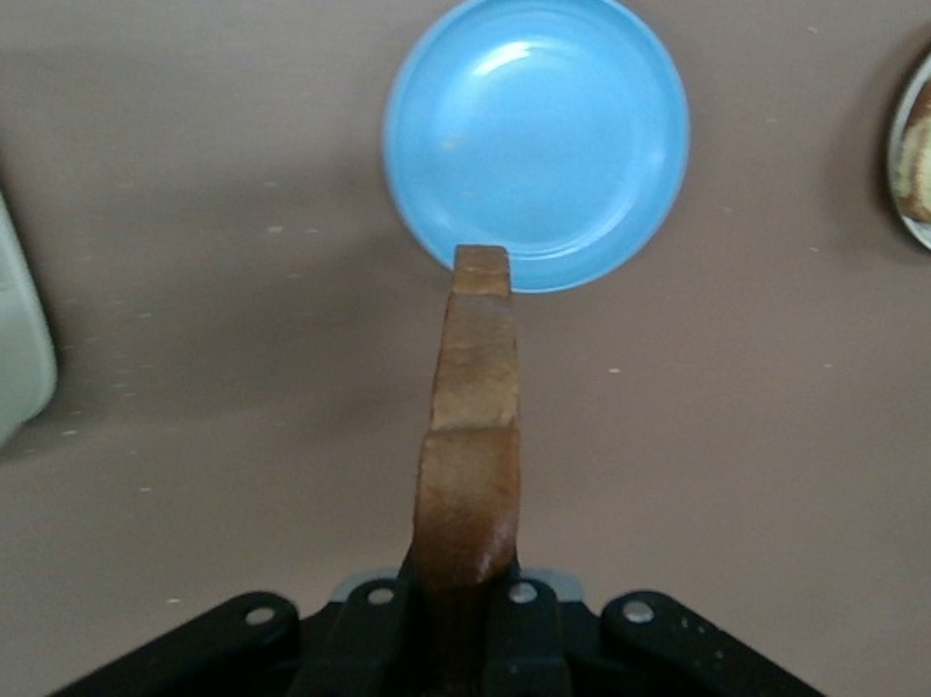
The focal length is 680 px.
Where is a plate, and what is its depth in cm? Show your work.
Position in the image: (536, 130)
Edges: (394, 84), (679, 184)
Span in pixels = sqrt((679 - 394)^2 + (184 - 84)^2) = 302 px
Actual span: about 20.2 cm
Depth = focal length * actual span / span in pixels = 680 * 20.2 / 302 = 45.5 cm
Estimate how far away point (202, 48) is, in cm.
40.3
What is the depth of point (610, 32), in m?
0.436
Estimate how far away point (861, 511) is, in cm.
63.7
